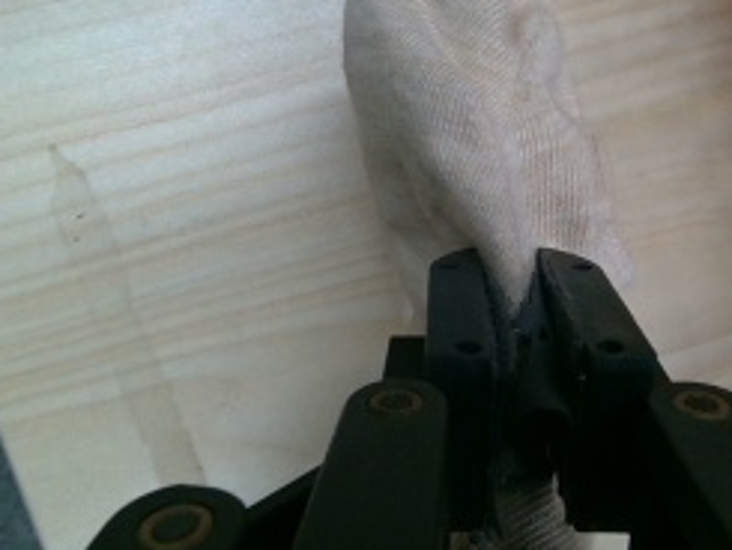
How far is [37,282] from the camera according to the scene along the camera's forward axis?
150mm

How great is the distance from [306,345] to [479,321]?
74 millimetres

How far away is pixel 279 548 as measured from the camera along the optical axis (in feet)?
0.223

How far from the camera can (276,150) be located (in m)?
0.150

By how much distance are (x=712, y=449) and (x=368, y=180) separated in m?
0.094

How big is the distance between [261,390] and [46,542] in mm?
57

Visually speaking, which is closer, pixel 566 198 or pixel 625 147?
pixel 566 198

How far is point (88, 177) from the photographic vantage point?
14.9 centimetres

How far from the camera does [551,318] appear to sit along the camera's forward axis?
0.304ft

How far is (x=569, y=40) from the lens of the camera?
149mm

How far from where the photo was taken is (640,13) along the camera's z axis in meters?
0.149

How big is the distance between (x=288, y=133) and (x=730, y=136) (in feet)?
0.354

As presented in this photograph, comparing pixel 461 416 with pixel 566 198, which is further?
pixel 566 198

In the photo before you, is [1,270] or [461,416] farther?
[1,270]

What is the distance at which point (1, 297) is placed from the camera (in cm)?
15.0

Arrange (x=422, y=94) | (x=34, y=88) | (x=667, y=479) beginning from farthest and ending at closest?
(x=34, y=88), (x=422, y=94), (x=667, y=479)

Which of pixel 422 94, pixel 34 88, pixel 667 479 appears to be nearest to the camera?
pixel 667 479

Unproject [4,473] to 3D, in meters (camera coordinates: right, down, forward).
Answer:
(-0.403, 0.224, 0.790)

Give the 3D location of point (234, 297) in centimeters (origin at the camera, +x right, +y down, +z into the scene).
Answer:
(-2.9, 0.5, 15.1)

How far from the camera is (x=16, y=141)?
0.488 feet

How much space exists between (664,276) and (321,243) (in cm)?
8.4

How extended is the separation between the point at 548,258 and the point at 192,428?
3.61 inches

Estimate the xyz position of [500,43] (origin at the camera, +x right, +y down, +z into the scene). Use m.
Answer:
(0.025, -0.043, 0.118)
